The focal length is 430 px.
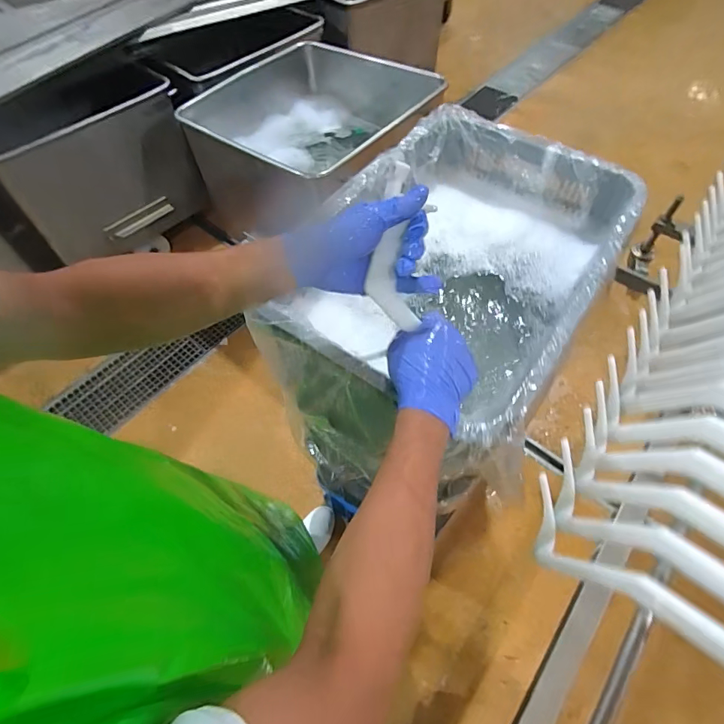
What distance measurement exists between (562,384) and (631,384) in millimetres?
1242

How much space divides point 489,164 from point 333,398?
0.53 metres

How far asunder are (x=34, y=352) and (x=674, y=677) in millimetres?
1718

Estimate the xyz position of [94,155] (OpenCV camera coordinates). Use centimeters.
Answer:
(-104.3, -80.3, 166.5)

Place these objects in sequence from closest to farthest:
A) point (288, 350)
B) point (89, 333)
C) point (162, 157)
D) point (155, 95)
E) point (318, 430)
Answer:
1. point (89, 333)
2. point (288, 350)
3. point (318, 430)
4. point (155, 95)
5. point (162, 157)

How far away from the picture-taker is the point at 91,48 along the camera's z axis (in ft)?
5.04

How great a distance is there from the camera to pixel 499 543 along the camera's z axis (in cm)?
132.6

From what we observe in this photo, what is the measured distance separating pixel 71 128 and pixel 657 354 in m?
1.99

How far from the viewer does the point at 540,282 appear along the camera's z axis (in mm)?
663

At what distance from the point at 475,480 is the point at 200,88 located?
165.7 cm

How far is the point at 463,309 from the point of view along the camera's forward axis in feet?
2.11

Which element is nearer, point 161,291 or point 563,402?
point 161,291

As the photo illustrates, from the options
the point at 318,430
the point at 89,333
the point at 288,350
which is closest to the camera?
the point at 89,333

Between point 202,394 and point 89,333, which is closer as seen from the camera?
point 89,333

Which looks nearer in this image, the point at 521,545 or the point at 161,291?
the point at 161,291

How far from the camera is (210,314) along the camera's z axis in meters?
0.41

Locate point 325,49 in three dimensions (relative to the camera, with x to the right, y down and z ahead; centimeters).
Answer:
(-14.4, -123.4, 168.9)

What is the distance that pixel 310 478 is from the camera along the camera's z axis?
1.45 metres

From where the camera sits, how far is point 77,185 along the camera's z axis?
5.682ft

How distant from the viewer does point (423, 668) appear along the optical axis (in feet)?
3.75

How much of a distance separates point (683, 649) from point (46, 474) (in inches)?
67.31

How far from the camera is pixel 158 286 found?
38.7 cm

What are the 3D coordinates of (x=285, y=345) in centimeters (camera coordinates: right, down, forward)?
(-9.8, -2.2, 54.4)
